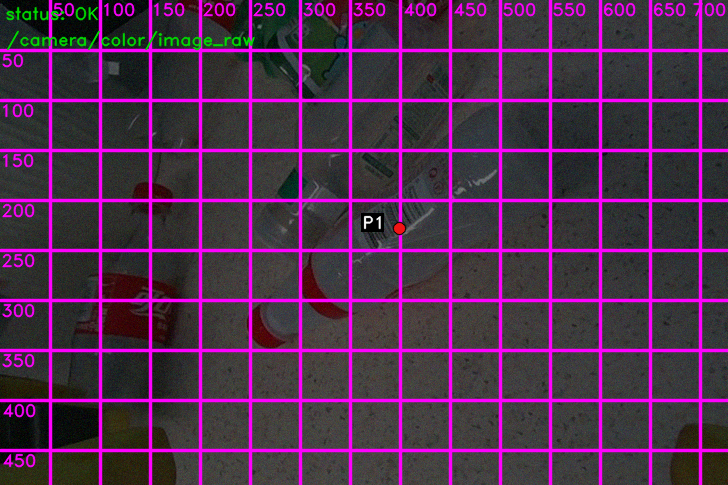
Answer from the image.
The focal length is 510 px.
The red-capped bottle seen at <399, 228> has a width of 5.0 centimetres.
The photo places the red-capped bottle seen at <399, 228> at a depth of 24.4 centimetres.
